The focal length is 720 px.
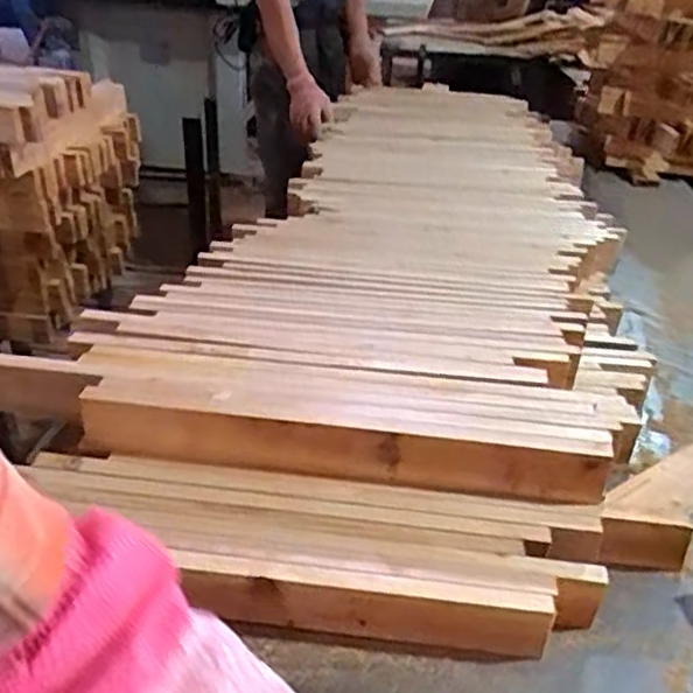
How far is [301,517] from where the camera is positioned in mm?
636

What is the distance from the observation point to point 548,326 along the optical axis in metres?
0.86

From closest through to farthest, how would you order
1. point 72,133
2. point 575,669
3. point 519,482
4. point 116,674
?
point 116,674 < point 575,669 < point 519,482 < point 72,133

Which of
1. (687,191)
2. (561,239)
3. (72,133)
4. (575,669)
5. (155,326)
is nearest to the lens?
(575,669)

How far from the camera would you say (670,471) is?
76.8 cm

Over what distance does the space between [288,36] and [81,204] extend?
2.368ft

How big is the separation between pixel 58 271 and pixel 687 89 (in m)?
1.53

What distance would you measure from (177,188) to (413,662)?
1.90 m

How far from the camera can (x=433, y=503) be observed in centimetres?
65.7

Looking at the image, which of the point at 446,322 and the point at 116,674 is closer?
the point at 116,674

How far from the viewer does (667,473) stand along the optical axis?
2.505 ft

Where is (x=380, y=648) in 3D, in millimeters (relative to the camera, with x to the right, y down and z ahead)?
(28, 249, 596)

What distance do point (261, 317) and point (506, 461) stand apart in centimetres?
34.1

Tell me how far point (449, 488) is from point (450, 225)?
0.61 m

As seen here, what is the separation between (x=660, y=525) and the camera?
26.04 inches

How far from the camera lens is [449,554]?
0.61 m

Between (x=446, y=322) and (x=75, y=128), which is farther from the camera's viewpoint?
(x=75, y=128)

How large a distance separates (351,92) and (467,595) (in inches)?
77.23

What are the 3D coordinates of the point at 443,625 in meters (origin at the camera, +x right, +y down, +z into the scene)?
(0.078, 0.223, 0.576)

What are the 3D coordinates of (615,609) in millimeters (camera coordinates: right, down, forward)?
(244, 238, 655)

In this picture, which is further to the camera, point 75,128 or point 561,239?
point 75,128

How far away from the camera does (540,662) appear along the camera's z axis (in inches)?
23.75

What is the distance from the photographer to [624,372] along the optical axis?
2.918 feet
